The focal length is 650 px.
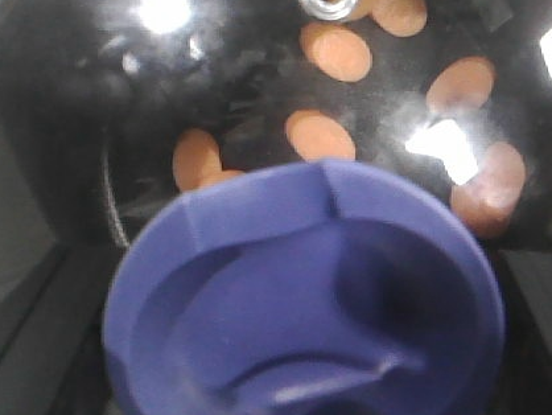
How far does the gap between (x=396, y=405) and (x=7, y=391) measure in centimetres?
4.9

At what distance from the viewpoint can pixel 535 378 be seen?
8.5cm

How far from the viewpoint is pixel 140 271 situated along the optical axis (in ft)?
0.274

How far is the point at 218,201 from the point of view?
0.269 feet

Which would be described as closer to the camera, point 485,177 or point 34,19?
point 34,19

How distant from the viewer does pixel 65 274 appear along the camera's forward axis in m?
0.095

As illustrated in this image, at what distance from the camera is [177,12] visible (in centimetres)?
17.0

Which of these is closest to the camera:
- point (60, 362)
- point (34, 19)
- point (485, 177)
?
point (60, 362)

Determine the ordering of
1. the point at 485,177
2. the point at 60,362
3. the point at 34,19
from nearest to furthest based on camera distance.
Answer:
the point at 60,362
the point at 34,19
the point at 485,177

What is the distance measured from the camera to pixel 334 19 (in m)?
0.180

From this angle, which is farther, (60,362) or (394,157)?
(394,157)

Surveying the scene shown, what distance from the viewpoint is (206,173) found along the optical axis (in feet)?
0.721

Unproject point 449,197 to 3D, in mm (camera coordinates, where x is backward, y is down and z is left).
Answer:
(-203, -3, -55)

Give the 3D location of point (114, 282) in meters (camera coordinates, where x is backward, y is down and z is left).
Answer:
(-0.085, 0.009, 0.020)

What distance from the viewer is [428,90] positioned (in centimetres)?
19.2

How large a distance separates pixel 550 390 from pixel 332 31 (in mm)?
127

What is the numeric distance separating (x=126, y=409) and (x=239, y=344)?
0.017 m

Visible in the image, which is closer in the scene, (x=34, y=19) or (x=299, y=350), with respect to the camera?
(x=299, y=350)

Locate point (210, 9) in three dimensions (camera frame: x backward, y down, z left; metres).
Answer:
(-0.173, -0.053, 0.018)

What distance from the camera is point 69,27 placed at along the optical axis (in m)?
0.151

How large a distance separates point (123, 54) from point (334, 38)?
0.195 feet

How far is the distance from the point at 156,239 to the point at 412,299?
35 mm

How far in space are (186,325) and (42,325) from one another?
18 millimetres
